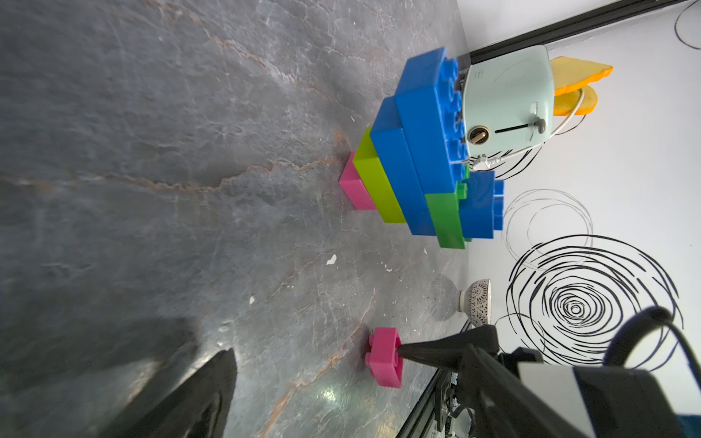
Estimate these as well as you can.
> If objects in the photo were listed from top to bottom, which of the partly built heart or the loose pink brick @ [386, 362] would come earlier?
The partly built heart
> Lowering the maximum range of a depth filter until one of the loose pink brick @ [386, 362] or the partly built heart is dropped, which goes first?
The loose pink brick
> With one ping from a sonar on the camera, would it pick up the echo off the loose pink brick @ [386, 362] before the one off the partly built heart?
No
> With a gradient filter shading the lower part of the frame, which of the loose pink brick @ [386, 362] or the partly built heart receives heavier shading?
The loose pink brick
